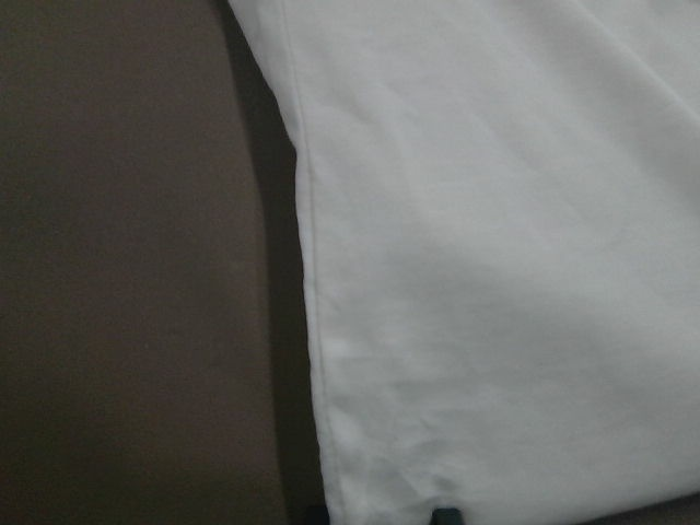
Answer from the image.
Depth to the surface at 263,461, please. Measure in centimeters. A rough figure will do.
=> 15 centimeters
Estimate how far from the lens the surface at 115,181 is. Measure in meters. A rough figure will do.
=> 0.17 meters
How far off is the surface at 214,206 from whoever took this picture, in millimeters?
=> 169 millimeters
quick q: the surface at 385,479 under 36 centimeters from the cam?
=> yes
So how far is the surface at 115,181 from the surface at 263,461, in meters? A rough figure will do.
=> 0.10 meters
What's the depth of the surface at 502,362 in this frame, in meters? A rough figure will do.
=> 0.17 meters
